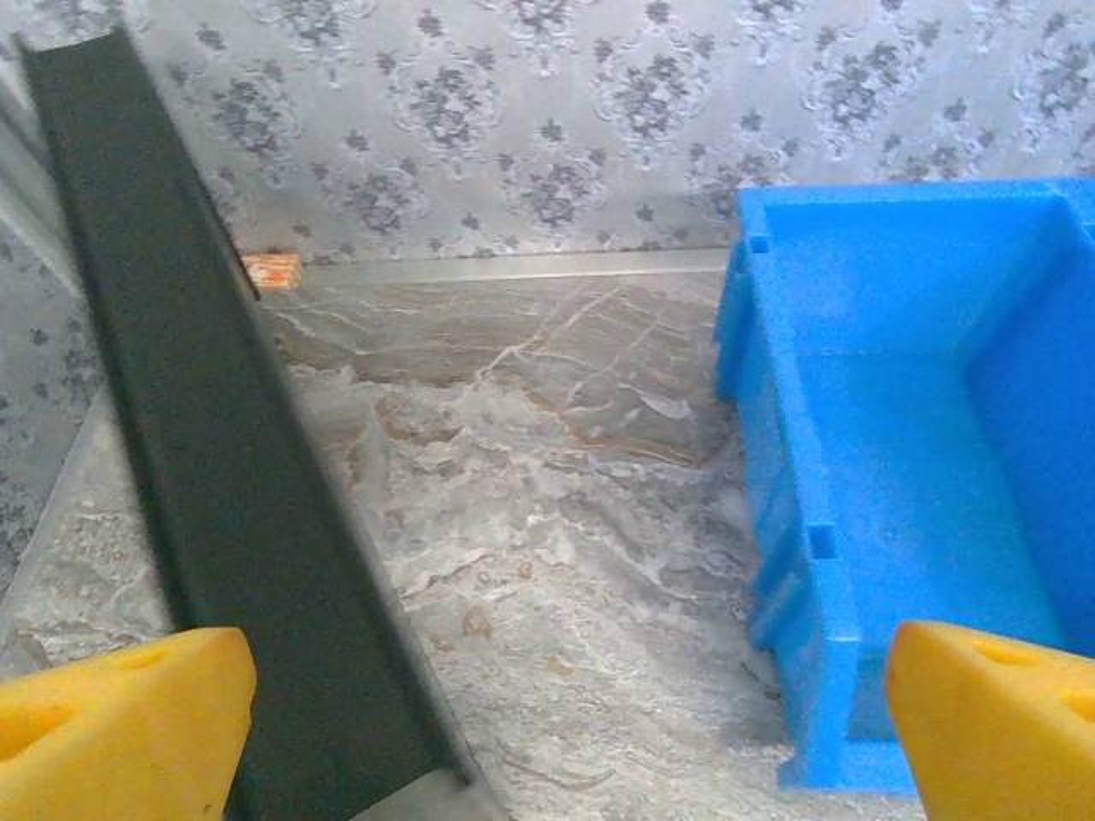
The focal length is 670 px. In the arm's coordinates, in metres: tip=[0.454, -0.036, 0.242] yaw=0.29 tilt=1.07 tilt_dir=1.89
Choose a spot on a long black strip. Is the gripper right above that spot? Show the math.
Long black strip: pixel (207, 443)
Going straight down, the gripper lands at: (587, 813)
Gap right in the picture ~ -0.104 m
Gap up in the picture ~ 0.077 m
Picture right, in the arm's axes = (cos(yaw), sin(yaw)) = (cos(0.29), sin(0.29)) = (0.958, 0.286)
Picture up, in the arm's axes = (-sin(yaw), cos(yaw)) = (-0.286, 0.958)
Move = gap right * picture right + gap up * picture up = -0.104 * (0.958, 0.286) + 0.077 * (-0.286, 0.958) = (-0.122, 0.044) m
New position = tip + move = (0.454, -0.036) + (-0.122, 0.044) = (0.332, 0.008) m
Distance to move = sqrt((-0.122)**2 + 0.044**2) = 0.130 m
Lined up (within 0.02 m)? 0.130 >= 0.02, so no
